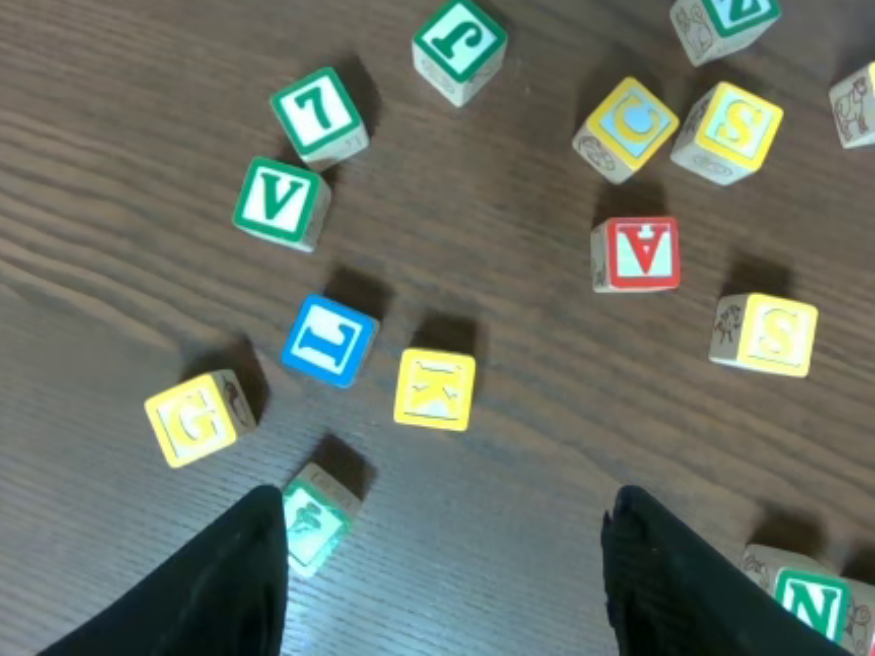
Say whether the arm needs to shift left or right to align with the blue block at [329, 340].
left

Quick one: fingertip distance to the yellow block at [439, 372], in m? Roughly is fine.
0.17 metres

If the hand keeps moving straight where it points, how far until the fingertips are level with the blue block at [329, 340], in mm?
160 millimetres

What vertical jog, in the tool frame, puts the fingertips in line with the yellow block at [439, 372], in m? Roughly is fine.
down 0.07 metres

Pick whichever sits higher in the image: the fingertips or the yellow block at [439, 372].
the yellow block at [439, 372]

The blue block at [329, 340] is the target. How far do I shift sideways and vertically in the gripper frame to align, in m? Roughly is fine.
left 0.04 metres / down 0.06 metres

